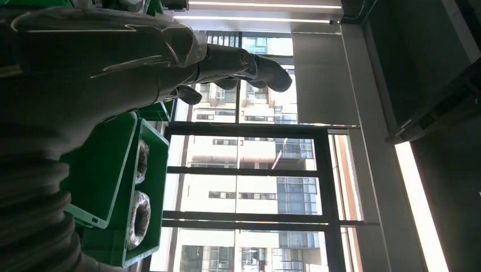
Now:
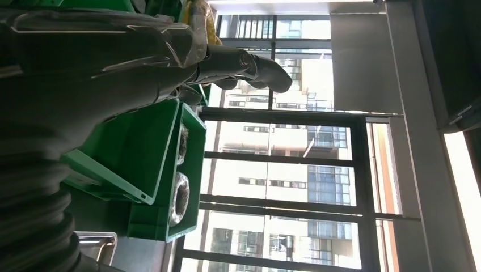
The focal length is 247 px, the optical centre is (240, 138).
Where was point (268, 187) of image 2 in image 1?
[238, 200]
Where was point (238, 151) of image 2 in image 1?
[207, 164]
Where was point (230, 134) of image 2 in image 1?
[198, 147]
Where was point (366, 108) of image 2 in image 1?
[327, 120]
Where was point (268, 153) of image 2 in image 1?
[237, 166]
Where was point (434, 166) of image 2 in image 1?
[389, 173]
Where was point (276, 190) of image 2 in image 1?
[246, 203]
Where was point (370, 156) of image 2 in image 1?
[333, 166]
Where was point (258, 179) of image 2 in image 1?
[228, 192]
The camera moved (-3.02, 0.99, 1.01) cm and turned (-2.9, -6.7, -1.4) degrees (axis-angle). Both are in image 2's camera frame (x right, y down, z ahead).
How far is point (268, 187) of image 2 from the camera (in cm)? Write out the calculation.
Match in image 1: (238, 200)
Lens distortion: small
Without the rotation = (238, 200) rotated by (2.9, 6.7, 1.4) degrees = (265, 187)
Shift in x = 265 − 268 = -3 px, too small to triangulate
Estimated depth ≈ 237.4 cm
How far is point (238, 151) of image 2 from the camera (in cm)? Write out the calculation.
Match in image 1: (207, 164)
Lens distortion: small
Without the rotation = (207, 164) rotated by (2.9, 6.7, 1.4) degrees = (236, 151)
Shift in x = 236 − 238 = -2 px, too small to triangulate
Estimated depth ≈ 257.0 cm
